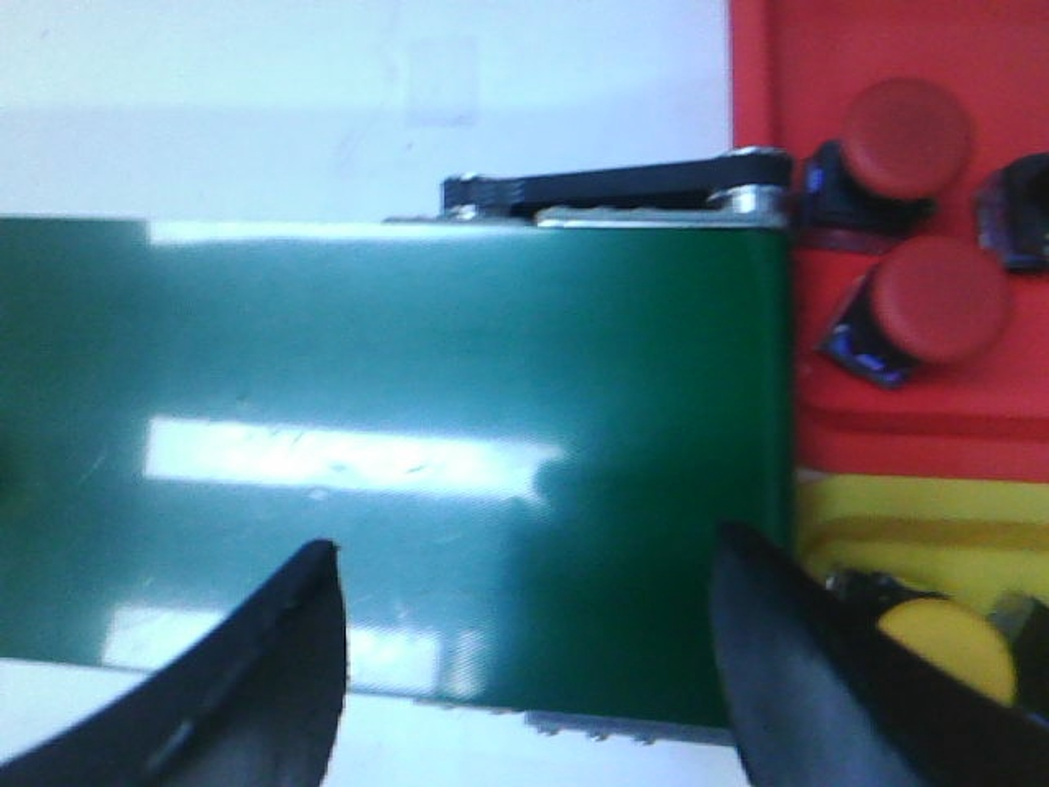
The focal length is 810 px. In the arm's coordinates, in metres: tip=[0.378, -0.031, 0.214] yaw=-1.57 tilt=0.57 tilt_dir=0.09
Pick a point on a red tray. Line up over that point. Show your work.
Red tray: at (974, 418)
Where the gripper would land: (563, 568)
Offset right in the image ~ 0.149 m
Offset up in the image ~ 0.049 m
Image right, in the arm's axes = (cos(yaw), sin(yaw)) = (cos(-1.57), sin(-1.57)) = (0.001, -1.000)
Image up, in the arm's axes = (-sin(yaw), cos(yaw)) = (1.000, 0.001)
Move = offset right * image right + offset up * image up = 0.149 * (0.001, -1.000) + 0.049 * (1.000, 0.001) = (0.049, -0.149) m
Goal = tip + move = (0.378, -0.031) + (0.049, -0.149) = (0.427, -0.180) m
Distance to move = sqrt(0.049**2 + (-0.149)**2) = 0.157 m
Lined up to begin with (within 0.02 m)? 0.157 >= 0.02, so no
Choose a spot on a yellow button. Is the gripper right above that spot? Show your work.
Yellow button: at (948, 635)
Where the gripper would land: (563, 568)
Offset right in the image ~ 0.103 m
Offset up in the image ~ -0.019 m
Image right, in the arm's axes = (cos(yaw), sin(yaw)) = (cos(-1.57), sin(-1.57)) = (0.001, -1.000)
Image up, in the arm's axes = (-sin(yaw), cos(yaw)) = (1.000, 0.001)
Move = offset right * image right + offset up * image up = 0.103 * (0.001, -1.000) + (-0.019) * (1.000, 0.001) = (-0.019, -0.103) m
Goal = tip + move = (0.378, -0.031) + (-0.019, -0.103) = (0.359, -0.134) m
Distance to move = sqrt((-0.019)**2 + (-0.103)**2) = 0.105 m
Lined up (within 0.02 m)? 0.105 >= 0.02, so no
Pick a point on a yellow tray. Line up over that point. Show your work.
Yellow tray: at (962, 540)
Where the gripper would land: (563, 568)
Offset right in the image ~ 0.140 m
Offset up in the image ~ 0.006 m
Image right, in the arm's axes = (cos(yaw), sin(yaw)) = (cos(-1.57), sin(-1.57)) = (0.001, -1.000)
Image up, in the arm's axes = (-sin(yaw), cos(yaw)) = (1.000, 0.001)
Move = offset right * image right + offset up * image up = 0.140 * (0.001, -1.000) + 0.006 * (1.000, 0.001) = (0.006, -0.140) m
Goal = tip + move = (0.378, -0.031) + (0.006, -0.140) = (0.384, -0.171) m
Distance to move = sqrt(0.006**2 + (-0.140)**2) = 0.140 m
Lined up to begin with (within 0.02 m)? 0.140 >= 0.02, so no
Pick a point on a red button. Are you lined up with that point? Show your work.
Red button: at (908, 130)
Where the gripper would land: (563, 568)
Offset right in the image ~ 0.107 m
Offset up in the image ~ 0.126 m
Image right, in the arm's axes = (cos(yaw), sin(yaw)) = (cos(-1.57), sin(-1.57)) = (0.001, -1.000)
Image up, in the arm's axes = (-sin(yaw), cos(yaw)) = (1.000, 0.001)
Move = offset right * image right + offset up * image up = 0.107 * (0.001, -1.000) + 0.126 * (1.000, 0.001) = (0.126, -0.107) m
Goal = tip + move = (0.378, -0.031) + (0.126, -0.107) = (0.504, -0.138) m
Distance to move = sqrt(0.126**2 + (-0.107)**2) = 0.165 m
Lined up (within 0.02 m)? 0.165 >= 0.02, so no
